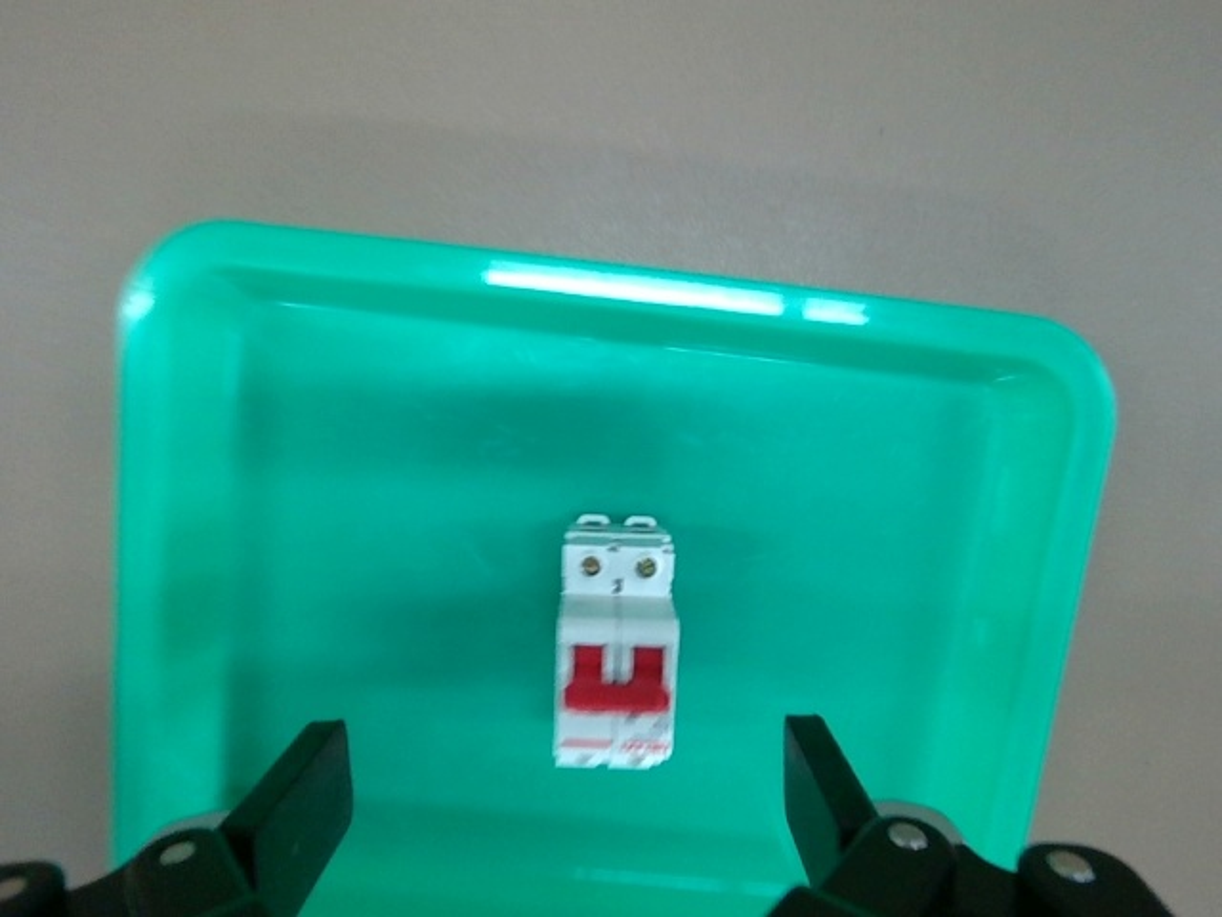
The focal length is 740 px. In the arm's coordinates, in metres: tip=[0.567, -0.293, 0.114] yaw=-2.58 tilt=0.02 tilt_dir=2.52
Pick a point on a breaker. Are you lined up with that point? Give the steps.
Breaker: pixel (615, 669)
Spot straight below the gripper: (575, 639)
Error right in the picture ≈ 0.012 m
Error up in the picture ≈ -0.009 m
Picture right, in the arm's axes = (cos(yaw), sin(yaw)) = (cos(-2.58), sin(-2.58)) = (-0.846, -0.533)
Picture up, in the arm's axes = (-sin(yaw), cos(yaw)) = (0.533, -0.846)
Move = error right × picture right + error up × picture up = 0.012 × (-0.846, -0.533) + (-0.009) × (0.533, -0.846) = (-0.015, 0.001) m
New position = tip + move = (0.567, -0.293) + (-0.015, 0.001) = (0.552, -0.292) m
Length of the move = √((-0.015)² + 0.001²) = 0.015 m
Lined up (within 0.02 m)? 0.015 < 0.02, so yes
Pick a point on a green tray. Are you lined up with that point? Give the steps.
Green tray: pixel (289, 480)
Spot straight below the gripper: (575, 639)
Error right in the picture ≈ -0.108 m
Error up in the picture ≈ 0.038 m
Picture right, in the arm's axes = (cos(yaw), sin(yaw)) = (cos(-2.58), sin(-2.58)) = (-0.846, -0.533)
Picture up, in the arm's axes = (-sin(yaw), cos(yaw)) = (0.533, -0.846)
Move = error right × picture right + error up × picture up = -0.108 × (-0.846, -0.533) + 0.038 × (0.533, -0.846) = (0.112, 0.025) m
New position = tip + move = (0.567, -0.293) + (0.112, 0.025) = (0.679, -0.268) m
Length of the move = √(0.112² + 0.025²) = 0.115 m
Lined up (within 0.02 m)? 0.115 ≥ 0.02, so no
